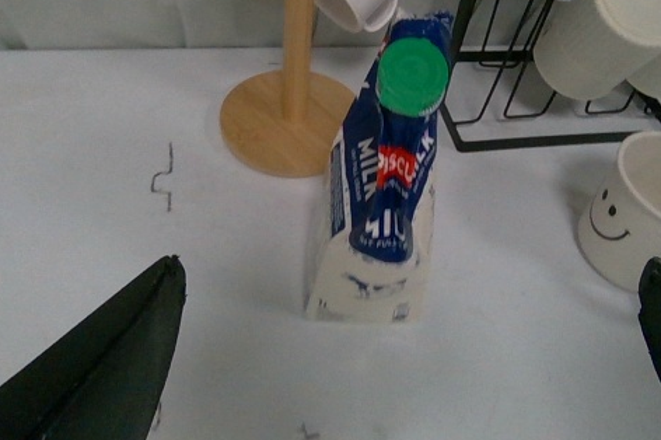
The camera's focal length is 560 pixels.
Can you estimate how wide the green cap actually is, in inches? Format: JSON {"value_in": 1.2}
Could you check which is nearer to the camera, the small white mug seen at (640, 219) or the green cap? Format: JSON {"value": "green cap"}
